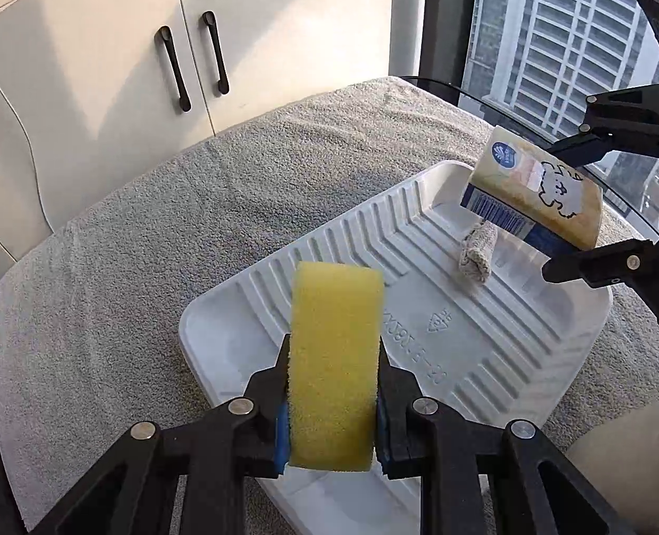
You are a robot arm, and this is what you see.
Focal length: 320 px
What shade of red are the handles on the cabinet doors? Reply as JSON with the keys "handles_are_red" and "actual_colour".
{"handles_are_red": false, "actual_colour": "black"}
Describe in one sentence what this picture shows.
A black gripper holds a yellow sponge above a white plastic tray on a grey cloth-covered surface, while another gripper at the right holds a small printed pack near a window.
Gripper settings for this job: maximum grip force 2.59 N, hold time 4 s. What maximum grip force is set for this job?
The maximum grip force is set to 2.59 N.
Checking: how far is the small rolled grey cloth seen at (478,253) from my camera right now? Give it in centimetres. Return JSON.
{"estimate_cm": 21.8}
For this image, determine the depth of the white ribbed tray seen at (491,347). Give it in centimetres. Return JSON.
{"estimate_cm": 19.8}
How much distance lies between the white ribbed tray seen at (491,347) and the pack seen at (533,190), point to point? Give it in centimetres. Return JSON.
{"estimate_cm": 11.3}
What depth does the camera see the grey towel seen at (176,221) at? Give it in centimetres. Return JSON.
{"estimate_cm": 26.8}
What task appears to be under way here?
Moving small items into or out of a tray.
